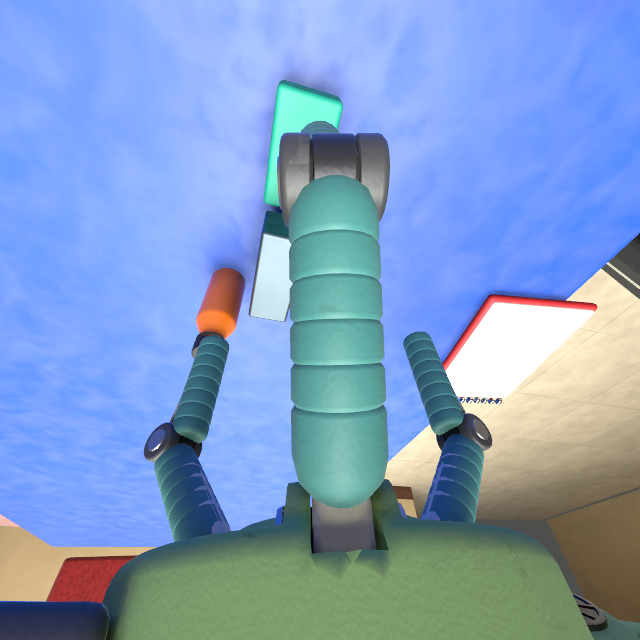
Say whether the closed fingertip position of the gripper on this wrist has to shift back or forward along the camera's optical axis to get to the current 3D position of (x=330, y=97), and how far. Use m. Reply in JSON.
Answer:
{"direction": "forward", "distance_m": 0.092}

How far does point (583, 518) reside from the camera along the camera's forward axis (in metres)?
4.188

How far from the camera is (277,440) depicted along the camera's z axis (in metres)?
0.671

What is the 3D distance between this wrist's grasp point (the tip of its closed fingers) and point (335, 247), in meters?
0.091

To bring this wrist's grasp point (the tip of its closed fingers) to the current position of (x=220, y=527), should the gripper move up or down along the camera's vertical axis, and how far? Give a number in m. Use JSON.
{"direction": "down", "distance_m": 0.067}

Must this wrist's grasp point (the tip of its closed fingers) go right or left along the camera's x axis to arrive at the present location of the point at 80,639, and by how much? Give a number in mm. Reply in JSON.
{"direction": "left", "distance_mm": 25}

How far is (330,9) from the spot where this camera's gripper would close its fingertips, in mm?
218

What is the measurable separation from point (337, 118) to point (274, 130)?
0.049m

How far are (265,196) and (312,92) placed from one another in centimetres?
8.6

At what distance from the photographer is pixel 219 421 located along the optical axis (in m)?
0.601

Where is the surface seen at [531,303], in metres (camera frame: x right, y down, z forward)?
(0.277, -0.022, 0.393)

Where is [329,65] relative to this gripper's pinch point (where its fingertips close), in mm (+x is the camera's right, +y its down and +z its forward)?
(8, -182, 97)

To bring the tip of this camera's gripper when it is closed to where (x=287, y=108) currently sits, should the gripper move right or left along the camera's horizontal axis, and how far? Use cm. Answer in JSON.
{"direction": "left", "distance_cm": 2.3}

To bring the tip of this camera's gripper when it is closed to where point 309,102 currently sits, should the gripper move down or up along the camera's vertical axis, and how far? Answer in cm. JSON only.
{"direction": "up", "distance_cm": 14.9}

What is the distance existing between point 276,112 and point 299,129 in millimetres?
20

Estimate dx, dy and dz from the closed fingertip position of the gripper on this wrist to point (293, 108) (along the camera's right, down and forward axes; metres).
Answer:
(-0.019, -0.146, 0.092)

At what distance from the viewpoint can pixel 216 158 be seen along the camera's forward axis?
0.269 m

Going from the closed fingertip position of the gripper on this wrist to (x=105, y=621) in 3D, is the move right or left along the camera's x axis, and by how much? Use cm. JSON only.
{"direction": "left", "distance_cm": 2.4}

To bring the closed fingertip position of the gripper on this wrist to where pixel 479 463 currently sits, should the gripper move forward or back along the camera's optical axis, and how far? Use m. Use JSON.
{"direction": "back", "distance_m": 0.027}

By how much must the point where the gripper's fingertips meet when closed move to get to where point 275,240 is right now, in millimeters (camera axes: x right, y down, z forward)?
(-37, -56, 123)
